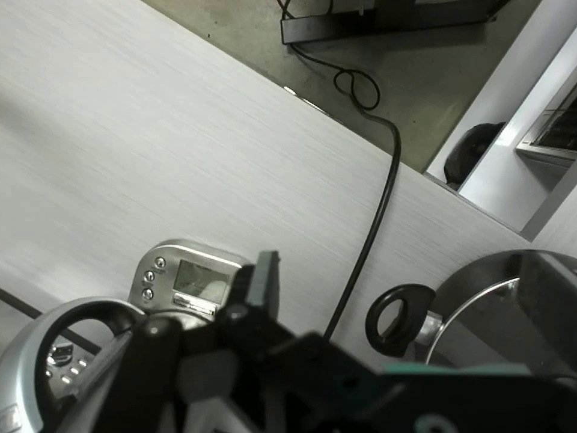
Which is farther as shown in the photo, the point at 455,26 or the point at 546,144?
the point at 455,26

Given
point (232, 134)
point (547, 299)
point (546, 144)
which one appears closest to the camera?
point (547, 299)

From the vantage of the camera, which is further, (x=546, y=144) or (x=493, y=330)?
(x=546, y=144)

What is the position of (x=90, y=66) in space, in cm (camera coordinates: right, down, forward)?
(-23.0, -17.5, 53.1)

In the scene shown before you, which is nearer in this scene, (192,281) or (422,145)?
(192,281)

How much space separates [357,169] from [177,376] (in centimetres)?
43.4

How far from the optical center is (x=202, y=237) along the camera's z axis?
1.834 ft

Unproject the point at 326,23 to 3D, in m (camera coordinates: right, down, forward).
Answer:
(0.114, -0.584, 1.330)

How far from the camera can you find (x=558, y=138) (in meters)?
0.709

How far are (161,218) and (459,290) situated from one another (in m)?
0.362

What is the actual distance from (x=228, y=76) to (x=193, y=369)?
1.462 ft

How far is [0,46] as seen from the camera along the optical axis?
1.779 feet

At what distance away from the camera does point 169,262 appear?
1.800 feet

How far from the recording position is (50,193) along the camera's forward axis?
578 mm

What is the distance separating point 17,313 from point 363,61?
1.162 metres

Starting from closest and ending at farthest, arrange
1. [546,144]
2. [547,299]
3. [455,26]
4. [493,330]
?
1. [547,299]
2. [493,330]
3. [546,144]
4. [455,26]

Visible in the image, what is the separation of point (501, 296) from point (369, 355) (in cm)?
20.8

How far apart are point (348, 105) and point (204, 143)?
0.983 metres

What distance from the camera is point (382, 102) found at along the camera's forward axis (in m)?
1.400

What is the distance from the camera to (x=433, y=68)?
1354 mm

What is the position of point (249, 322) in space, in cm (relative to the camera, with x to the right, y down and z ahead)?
(-1.0, 2.7, 11.2)

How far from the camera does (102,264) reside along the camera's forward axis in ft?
1.937

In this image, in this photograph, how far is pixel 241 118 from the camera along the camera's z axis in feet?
1.694
